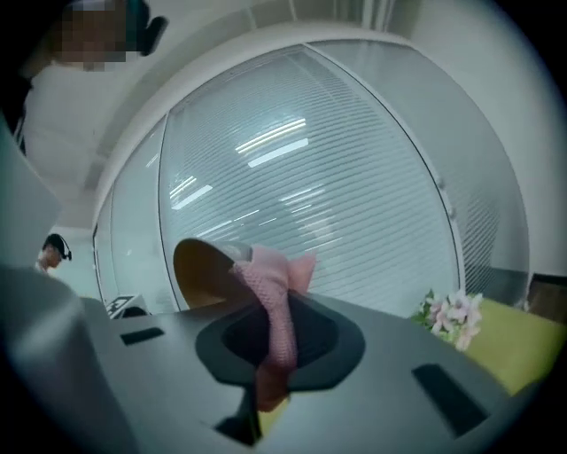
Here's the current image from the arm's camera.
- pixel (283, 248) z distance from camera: 14.9 in.
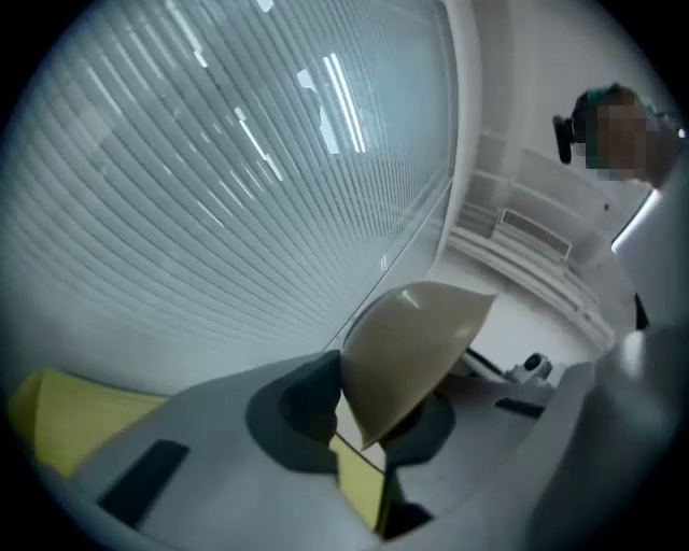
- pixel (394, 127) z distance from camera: 13.6 in.
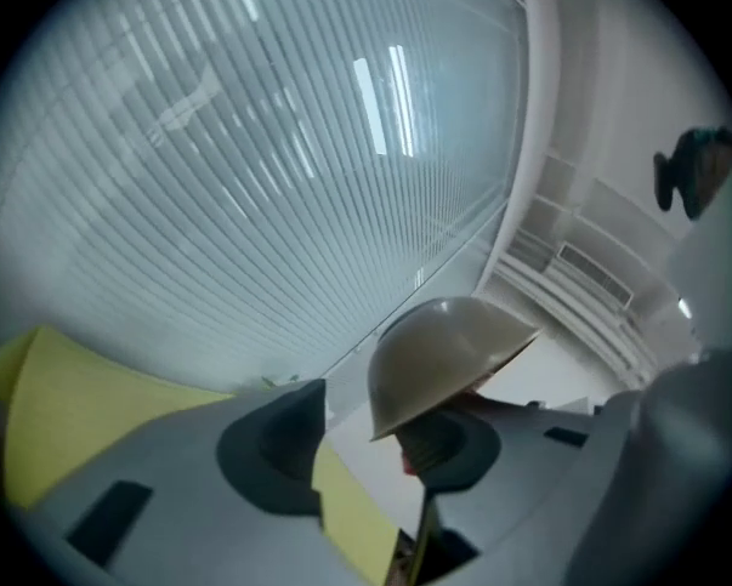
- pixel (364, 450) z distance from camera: 47.5 in.
